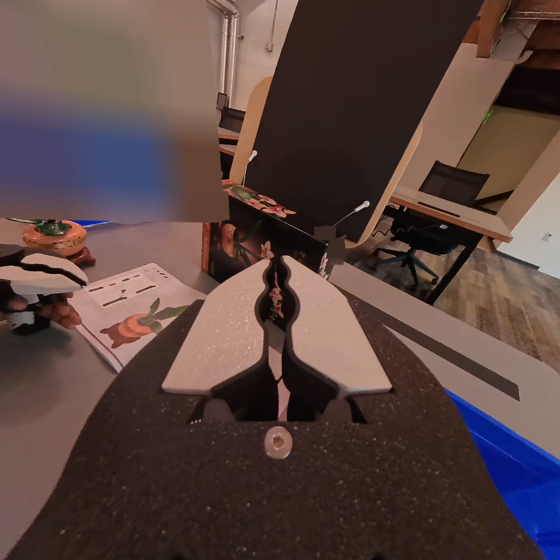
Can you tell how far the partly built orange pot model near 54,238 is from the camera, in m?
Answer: 0.387 m
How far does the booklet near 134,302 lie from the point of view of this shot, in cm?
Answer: 40.7 cm
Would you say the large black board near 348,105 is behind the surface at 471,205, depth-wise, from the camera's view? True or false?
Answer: false
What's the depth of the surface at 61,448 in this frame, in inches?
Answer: 9.2 in
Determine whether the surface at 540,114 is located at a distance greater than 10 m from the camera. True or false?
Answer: false
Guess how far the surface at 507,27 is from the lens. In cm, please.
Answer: 388.2 cm
